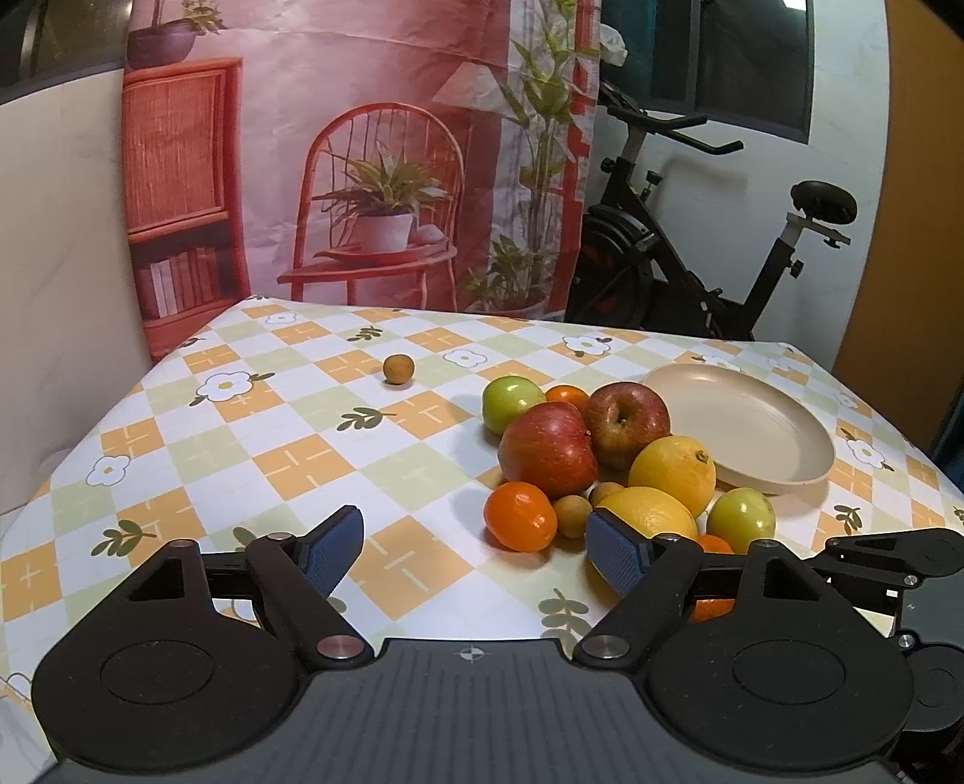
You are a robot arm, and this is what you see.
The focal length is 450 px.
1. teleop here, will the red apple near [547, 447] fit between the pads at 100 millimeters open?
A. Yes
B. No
A
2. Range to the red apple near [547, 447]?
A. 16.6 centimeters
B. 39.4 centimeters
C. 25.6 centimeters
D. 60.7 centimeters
C
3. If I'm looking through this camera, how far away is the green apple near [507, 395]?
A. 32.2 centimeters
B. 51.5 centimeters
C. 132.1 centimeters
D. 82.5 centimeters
A
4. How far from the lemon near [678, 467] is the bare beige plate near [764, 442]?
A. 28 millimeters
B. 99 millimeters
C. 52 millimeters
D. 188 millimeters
D
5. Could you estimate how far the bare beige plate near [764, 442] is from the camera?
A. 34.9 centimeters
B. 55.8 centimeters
A
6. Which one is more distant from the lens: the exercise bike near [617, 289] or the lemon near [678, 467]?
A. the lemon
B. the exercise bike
B
